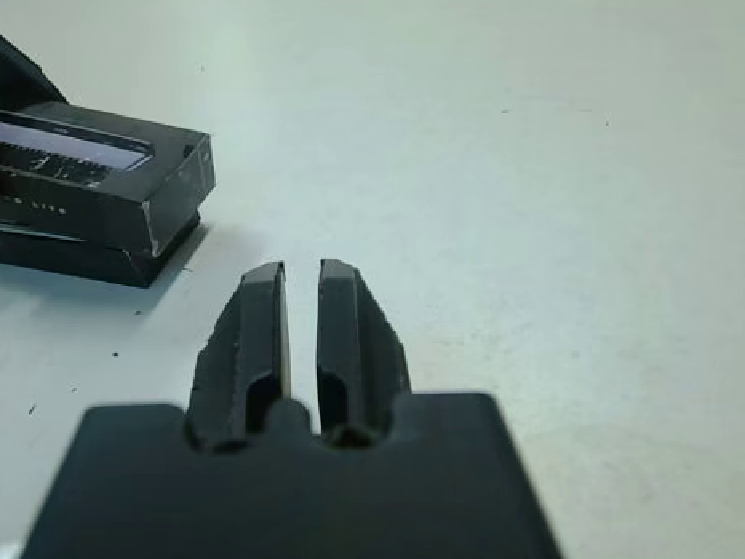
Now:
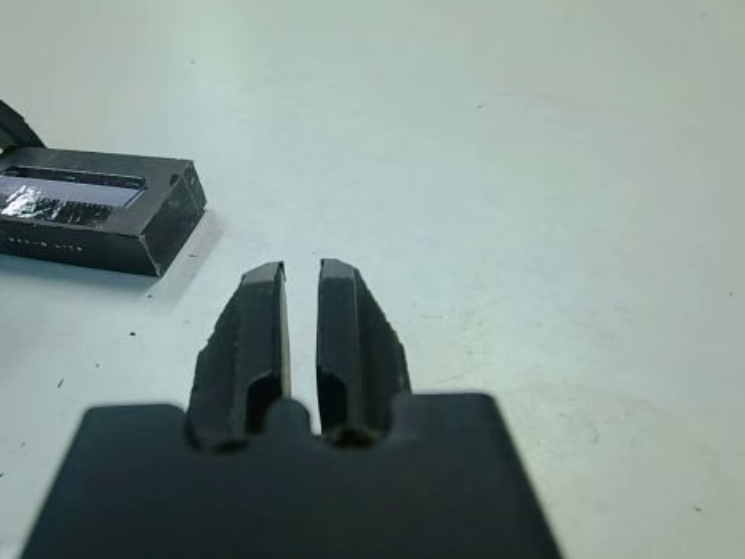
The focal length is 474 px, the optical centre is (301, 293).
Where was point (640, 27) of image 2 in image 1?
[677, 31]
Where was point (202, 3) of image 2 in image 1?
[217, 13]
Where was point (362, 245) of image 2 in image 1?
[372, 259]
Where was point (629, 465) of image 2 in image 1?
[688, 530]
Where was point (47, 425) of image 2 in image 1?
[15, 455]
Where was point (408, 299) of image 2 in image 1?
[423, 321]
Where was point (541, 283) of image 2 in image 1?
[577, 306]
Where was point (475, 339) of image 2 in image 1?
[501, 369]
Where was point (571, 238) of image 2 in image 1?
[610, 255]
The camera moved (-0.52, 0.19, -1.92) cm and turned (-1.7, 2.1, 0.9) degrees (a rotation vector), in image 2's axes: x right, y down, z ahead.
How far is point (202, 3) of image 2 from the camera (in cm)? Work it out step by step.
Match in image 1: (217, 13)
Lens distortion: small
Corrected for the turn = (217, 13) rotated by (1.7, -2.1, -0.9) degrees = (193, -7)
Disparity in y = -7 - 3 = -10 px
Pixels from centre = -7 - 293 = -300 px
Depth = (focal length · move down - pixels from centre · move ahead) / disparity = (474 · 0.19 - (-300) · (-1.92)) / (-10) = (90.06 - 576) / (-10) = -485.94 / (-10) = 48.6 cm
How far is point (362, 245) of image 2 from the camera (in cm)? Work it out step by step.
Match in image 1: (372, 259)
Lens distortion: small
Corrected for the turn = (372, 259) rotated by (1.7, -2.1, -0.9) degrees = (354, 244)
Disparity in x = 354 - 362 = -8 px, too small to triangulate
Estimated depth ≈ 20.6 cm
